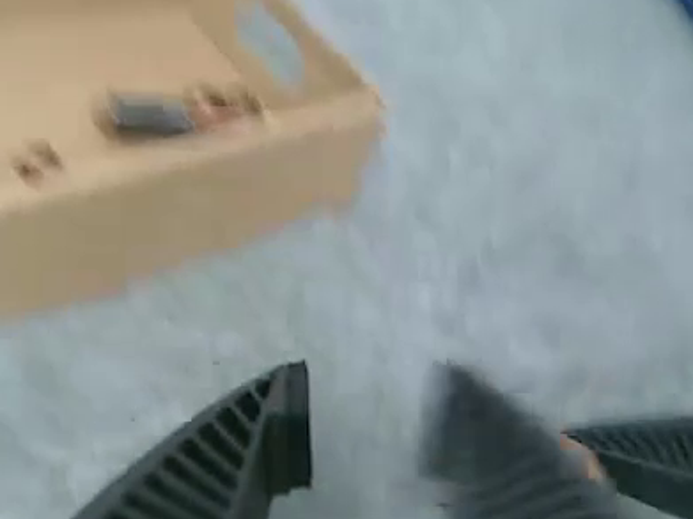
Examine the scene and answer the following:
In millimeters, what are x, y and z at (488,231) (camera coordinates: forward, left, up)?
(427, -76, 15)

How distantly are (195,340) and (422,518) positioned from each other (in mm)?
118

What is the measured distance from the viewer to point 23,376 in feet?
1.018

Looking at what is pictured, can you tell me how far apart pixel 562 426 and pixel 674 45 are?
15.44 inches

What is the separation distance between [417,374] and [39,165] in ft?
0.661

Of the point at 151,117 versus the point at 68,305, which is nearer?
the point at 68,305

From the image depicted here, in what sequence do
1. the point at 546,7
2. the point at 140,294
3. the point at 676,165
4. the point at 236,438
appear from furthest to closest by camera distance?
the point at 546,7 > the point at 676,165 > the point at 140,294 > the point at 236,438

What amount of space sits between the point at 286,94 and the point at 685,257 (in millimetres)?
243

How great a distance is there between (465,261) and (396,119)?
0.110m

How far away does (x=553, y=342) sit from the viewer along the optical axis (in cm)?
38.7

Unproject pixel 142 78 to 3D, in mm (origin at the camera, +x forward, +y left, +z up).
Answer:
(438, 111, 99)

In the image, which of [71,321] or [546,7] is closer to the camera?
[71,321]

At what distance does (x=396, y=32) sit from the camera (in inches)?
21.00

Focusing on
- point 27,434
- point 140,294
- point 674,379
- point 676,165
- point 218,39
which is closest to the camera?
point 27,434

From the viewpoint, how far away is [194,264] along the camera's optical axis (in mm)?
366

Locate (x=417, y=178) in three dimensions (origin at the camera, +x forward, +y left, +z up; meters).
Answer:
(0.443, -0.039, 0.045)

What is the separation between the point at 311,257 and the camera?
386 mm

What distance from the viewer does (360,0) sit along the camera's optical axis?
1.807ft

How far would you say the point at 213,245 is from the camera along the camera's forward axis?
14.52 inches

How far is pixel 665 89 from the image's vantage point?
0.572 meters

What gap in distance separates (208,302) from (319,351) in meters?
0.054

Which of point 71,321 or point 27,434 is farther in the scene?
point 71,321

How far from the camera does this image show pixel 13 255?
30.2 centimetres
